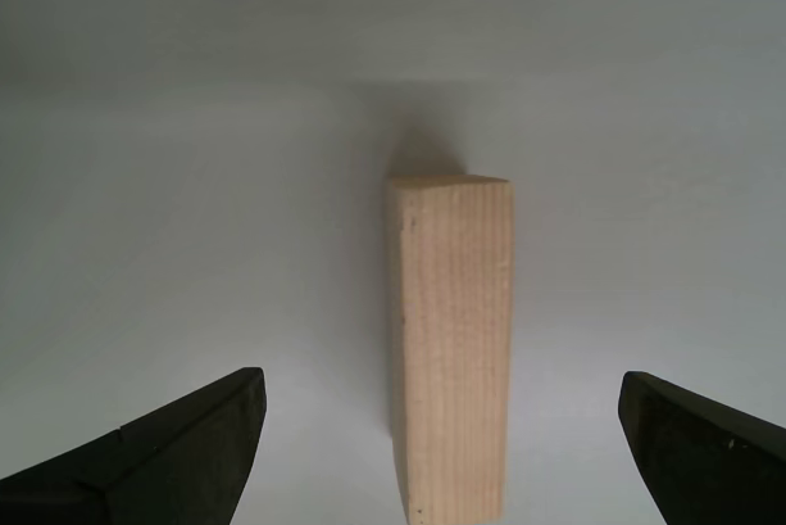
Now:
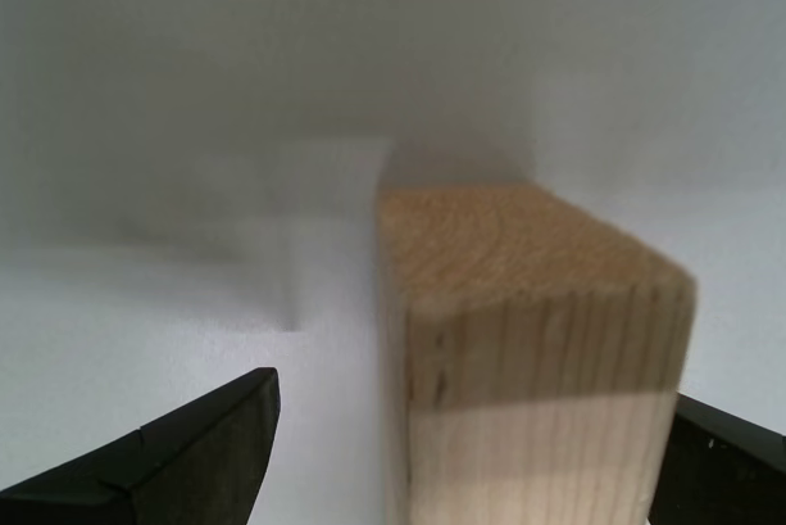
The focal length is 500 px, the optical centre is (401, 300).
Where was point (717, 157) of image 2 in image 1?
[568, 158]
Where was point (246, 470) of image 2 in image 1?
on the gripper
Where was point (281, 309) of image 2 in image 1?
[331, 246]
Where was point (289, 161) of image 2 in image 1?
[338, 161]
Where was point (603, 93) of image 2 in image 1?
[501, 125]
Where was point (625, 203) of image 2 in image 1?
[520, 184]
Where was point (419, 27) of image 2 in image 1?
[405, 94]
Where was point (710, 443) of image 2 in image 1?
on the gripper
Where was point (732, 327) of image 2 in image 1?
[597, 261]
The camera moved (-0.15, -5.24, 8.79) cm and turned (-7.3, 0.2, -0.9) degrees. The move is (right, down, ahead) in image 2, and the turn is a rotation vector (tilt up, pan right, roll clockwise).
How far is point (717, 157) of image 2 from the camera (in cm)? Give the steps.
In image 1: (568, 158)
Lens distortion: small
Without the rotation = (568, 158) rotated by (7.3, -0.2, 0.9) degrees = (576, 89)
Shift in x = 576 − 717 = -141 px
Pixels from centre = 576 − 401 = 175 px
Depth = (focal length × move right − pixels from centre × move ahead) / shift = (500 × (-0.15) − 175 × 8.79) / (-141) = (-75 − 1538.25) / (-141) = -1613.25 / (-141) = 11.4 cm
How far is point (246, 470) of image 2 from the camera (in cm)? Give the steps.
In image 1: it moves with the camera, so can't triangulate
Depth by eye ≈ 8.8 cm
